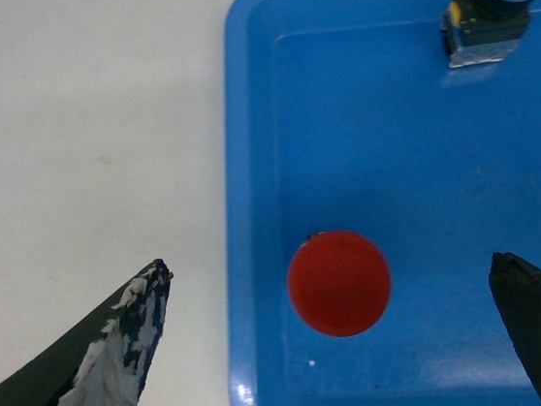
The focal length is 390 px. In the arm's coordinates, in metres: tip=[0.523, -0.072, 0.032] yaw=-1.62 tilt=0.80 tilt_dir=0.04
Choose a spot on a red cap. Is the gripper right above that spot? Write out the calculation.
Red cap: at (338, 282)
Spot straight below the gripper: (335, 273)
Error right in the picture ≈ 0.001 m
Error up in the picture ≈ -0.004 m
Picture right, in the arm's axes = (cos(yaw), sin(yaw)) = (cos(-1.62), sin(-1.62)) = (-0.049, -0.999)
Picture up, in the arm's axes = (-sin(yaw), cos(yaw)) = (0.999, -0.049)
Move = error right × picture right + error up × picture up = 0.001 × (-0.049, -0.999) + (-0.004) × (0.999, -0.049) = (-0.004, -0.001) m
New position = tip + move = (0.523, -0.072) + (-0.004, -0.001) = (0.519, -0.073) m
Distance to move = √((-0.004)² + (-0.001)²) = 0.004 m
Lined up (within 0.02 m)? 0.004 < 0.02, so yes
